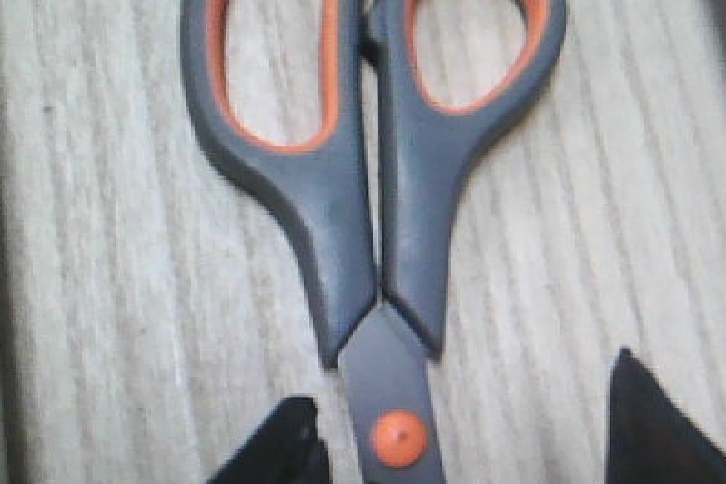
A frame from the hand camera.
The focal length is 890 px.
Measured from the fingertips, the scissors @ (379, 315) is 58mm away.
Measured from the fingertips, the handle @ (310, 182) is 73mm away.
